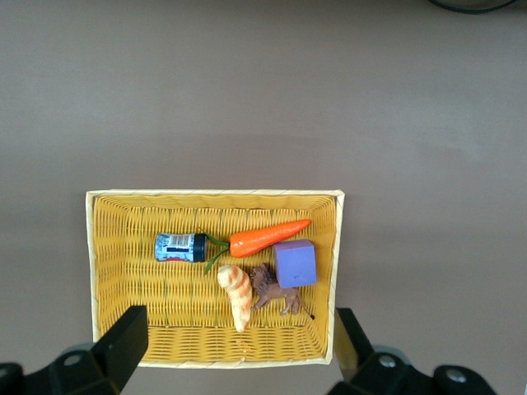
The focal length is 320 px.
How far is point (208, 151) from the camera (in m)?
0.529
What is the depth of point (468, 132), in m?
0.549
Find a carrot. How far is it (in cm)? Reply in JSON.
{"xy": [245, 243], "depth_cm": 51.7}
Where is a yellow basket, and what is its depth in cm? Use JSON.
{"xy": [193, 333], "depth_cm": 55.6}
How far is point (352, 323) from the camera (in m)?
0.130
